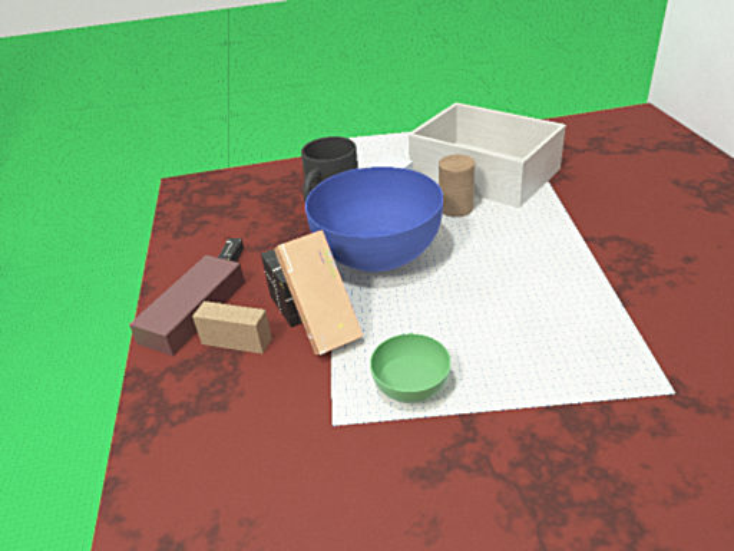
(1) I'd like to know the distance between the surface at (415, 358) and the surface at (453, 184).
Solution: about 25.8 cm
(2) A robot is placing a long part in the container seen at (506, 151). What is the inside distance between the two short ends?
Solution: about 15.8 cm
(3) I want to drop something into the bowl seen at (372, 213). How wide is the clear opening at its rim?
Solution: about 14.8 cm
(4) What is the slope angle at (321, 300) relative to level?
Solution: about 50°
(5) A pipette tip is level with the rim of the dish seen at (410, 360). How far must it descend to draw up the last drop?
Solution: about 2.1 cm
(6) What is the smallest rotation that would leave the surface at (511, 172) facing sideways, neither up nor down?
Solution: about 0°
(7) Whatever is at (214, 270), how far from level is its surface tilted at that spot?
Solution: about 0°
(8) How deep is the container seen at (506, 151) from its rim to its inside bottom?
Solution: about 6.0 cm
